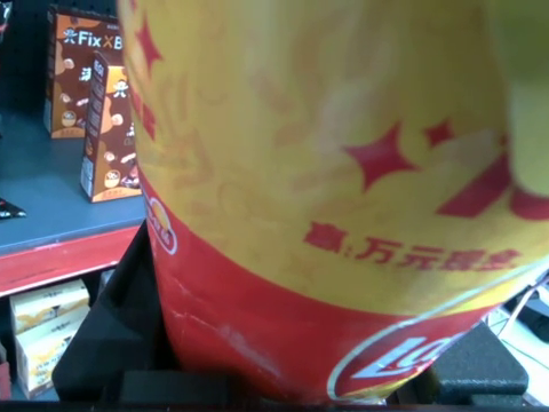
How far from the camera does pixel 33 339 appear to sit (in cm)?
60.6

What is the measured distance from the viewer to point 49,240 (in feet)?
1.318

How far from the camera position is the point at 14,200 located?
418 mm

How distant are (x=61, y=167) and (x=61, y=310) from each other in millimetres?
308

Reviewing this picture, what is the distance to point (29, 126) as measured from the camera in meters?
0.534

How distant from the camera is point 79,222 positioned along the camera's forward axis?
0.434 meters

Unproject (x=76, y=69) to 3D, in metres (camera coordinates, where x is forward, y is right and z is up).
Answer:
(0.505, -0.283, 0.195)

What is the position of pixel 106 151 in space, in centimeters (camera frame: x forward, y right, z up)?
(44.3, -20.7, 6.7)

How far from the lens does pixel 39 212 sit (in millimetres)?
420

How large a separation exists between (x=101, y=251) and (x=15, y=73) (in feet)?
1.085

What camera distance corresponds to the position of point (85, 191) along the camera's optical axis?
0.477 meters

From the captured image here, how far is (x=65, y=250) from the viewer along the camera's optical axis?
1.375 ft

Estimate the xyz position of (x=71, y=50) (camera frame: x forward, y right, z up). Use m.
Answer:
(0.487, -0.279, 0.214)

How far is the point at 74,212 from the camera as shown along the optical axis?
44.3 cm
